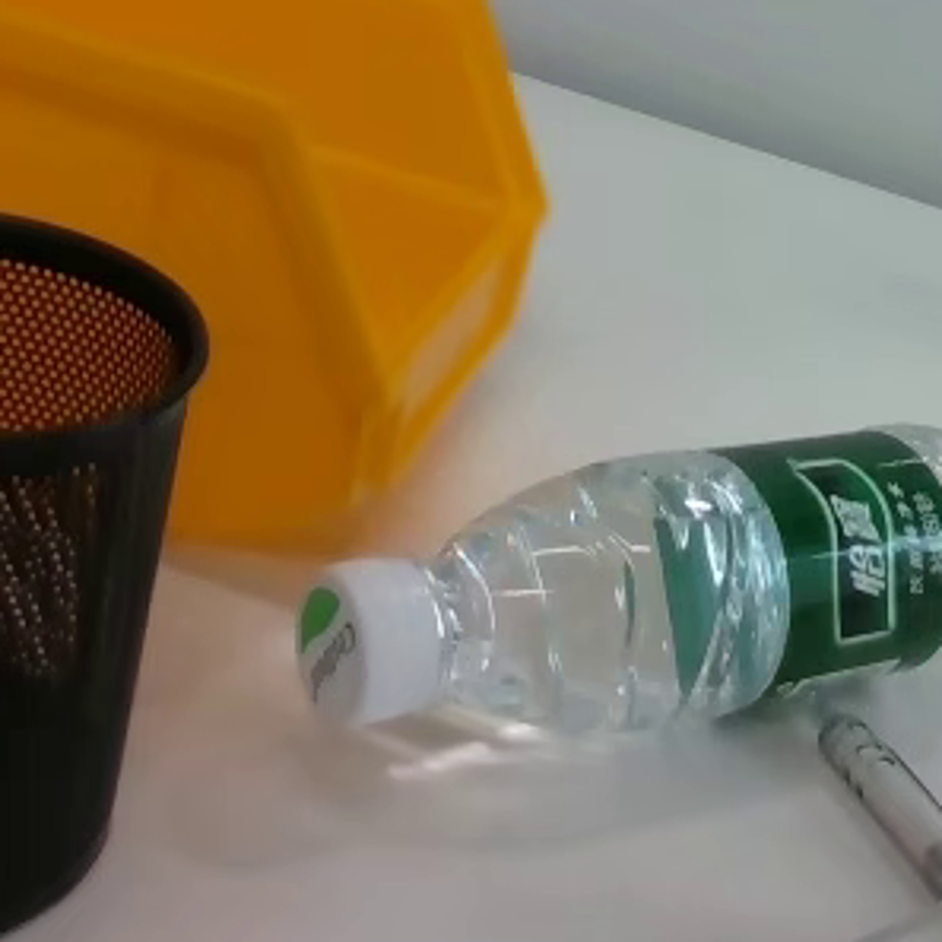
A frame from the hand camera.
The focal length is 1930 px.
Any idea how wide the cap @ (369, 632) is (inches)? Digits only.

1.2

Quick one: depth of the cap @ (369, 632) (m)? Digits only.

0.376

